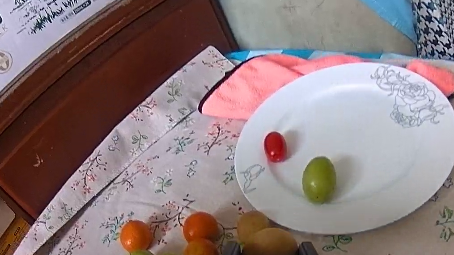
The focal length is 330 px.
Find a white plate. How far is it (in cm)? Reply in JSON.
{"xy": [384, 156], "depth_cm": 26.5}
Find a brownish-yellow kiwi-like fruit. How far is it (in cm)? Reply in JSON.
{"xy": [269, 252], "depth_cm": 13.4}
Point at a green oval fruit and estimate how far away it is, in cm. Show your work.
Location: (319, 179)
Opposite edges: (319, 156), (319, 204)
Apparent size = 204 − 156 = 48 px
Real size ≈ 3.7 cm
Distance from the camera = focal length × real size ÷ apparent size = 330 × 3.7 ÷ 48 = 25.4 cm
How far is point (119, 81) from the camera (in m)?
0.423
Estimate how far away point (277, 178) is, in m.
0.284
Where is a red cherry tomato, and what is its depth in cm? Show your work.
Location: (274, 147)
Opposite edges: (272, 131), (278, 162)
Apparent size = √((278 − 272)² + (162 − 131)²) = 32 px
Real size ≈ 2.9 cm
Distance from the camera = focal length × real size ÷ apparent size = 330 × 2.9 ÷ 32 = 29.9 cm
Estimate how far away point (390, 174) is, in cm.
25.1
